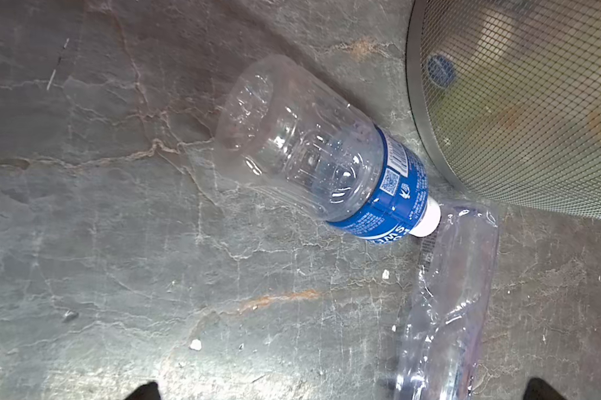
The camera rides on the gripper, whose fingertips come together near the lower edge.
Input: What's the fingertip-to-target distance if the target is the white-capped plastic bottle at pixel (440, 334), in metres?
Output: That's about 0.187 m.
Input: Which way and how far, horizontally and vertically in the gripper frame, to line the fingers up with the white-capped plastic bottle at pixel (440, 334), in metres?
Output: You'd move 0.072 m right and 0.116 m down.
